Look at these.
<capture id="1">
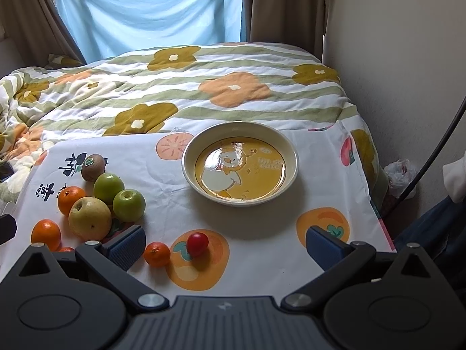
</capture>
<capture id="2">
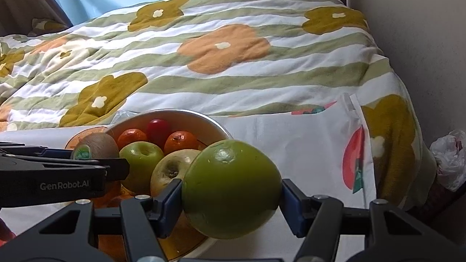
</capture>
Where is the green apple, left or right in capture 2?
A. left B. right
A
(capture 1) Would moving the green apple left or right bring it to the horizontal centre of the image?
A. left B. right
B
